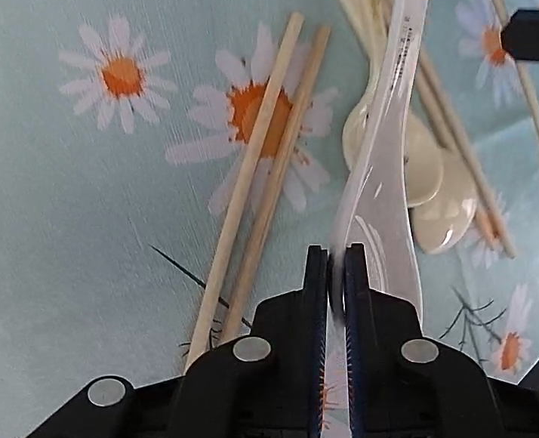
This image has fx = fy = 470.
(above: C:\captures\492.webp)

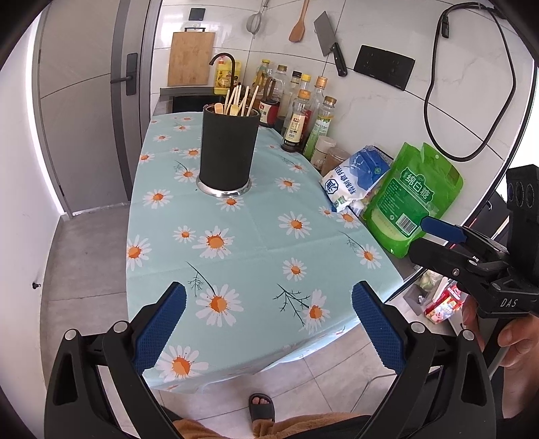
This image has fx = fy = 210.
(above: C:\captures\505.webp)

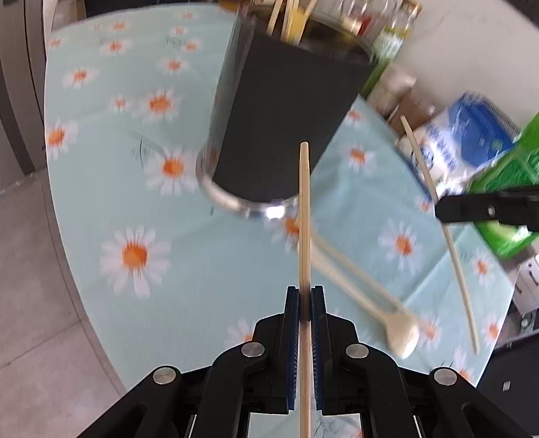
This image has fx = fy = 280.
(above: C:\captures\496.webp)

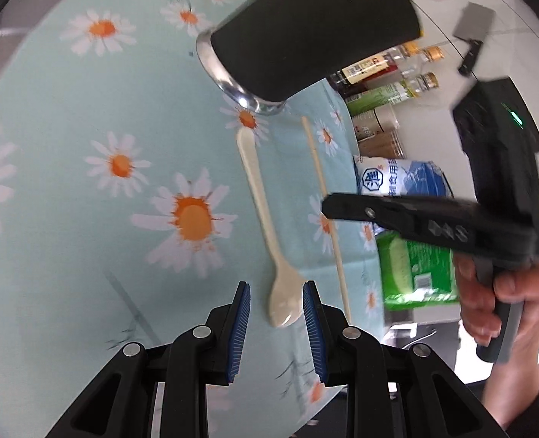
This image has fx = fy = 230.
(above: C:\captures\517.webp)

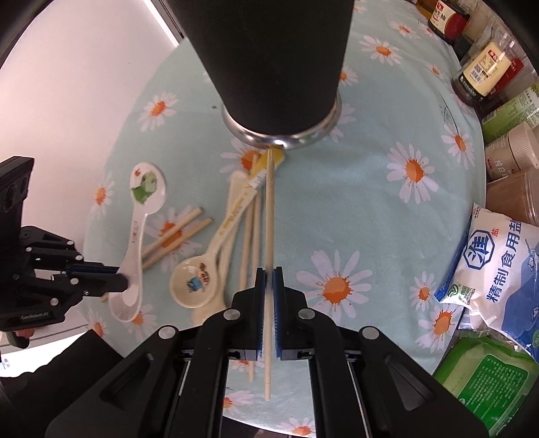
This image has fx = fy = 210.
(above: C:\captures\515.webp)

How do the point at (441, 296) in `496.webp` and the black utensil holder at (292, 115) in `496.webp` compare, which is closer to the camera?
The black utensil holder at (292, 115) in `496.webp`
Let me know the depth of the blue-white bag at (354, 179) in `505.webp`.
45.7 cm
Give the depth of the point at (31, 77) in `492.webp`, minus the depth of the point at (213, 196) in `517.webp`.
-2.3 cm
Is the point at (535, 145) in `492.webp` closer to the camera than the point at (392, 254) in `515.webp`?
Nope
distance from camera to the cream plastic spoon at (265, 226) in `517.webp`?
17.5 cm
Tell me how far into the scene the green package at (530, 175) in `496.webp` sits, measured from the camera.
27.6 cm
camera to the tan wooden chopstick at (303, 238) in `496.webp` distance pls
13.5 cm
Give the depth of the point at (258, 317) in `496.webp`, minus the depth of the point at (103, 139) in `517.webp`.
12.1 cm
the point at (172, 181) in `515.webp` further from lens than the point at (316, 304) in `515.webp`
Yep
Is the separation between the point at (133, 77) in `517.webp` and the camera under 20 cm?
Yep
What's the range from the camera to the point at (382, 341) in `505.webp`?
7.1 cm
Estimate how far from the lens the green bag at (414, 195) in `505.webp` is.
34.4 cm
